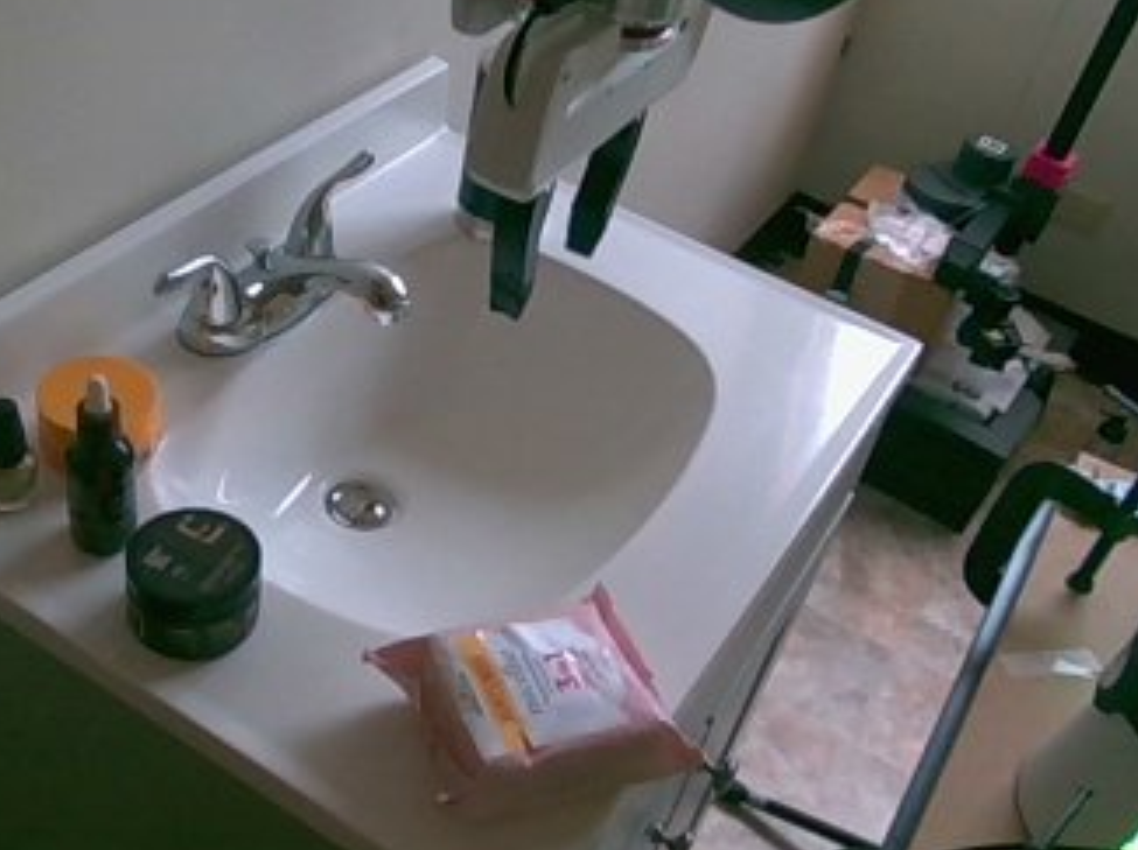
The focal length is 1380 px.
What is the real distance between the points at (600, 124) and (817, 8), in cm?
18.4
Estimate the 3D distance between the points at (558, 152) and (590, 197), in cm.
13.4
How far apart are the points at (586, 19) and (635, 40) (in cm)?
3.1
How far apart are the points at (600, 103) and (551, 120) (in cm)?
5.7
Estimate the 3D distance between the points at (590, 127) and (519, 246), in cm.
7.3
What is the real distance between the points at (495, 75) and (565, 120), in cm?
4.5
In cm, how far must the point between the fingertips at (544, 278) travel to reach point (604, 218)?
5.1
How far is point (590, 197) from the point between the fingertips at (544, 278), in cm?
5.5
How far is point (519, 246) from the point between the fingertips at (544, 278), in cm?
7.3
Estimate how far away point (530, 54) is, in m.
0.630
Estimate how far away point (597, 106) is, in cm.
69.4
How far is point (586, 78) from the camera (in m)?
0.671
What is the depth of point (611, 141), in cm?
78.3
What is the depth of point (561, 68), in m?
0.634
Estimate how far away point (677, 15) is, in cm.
66.4
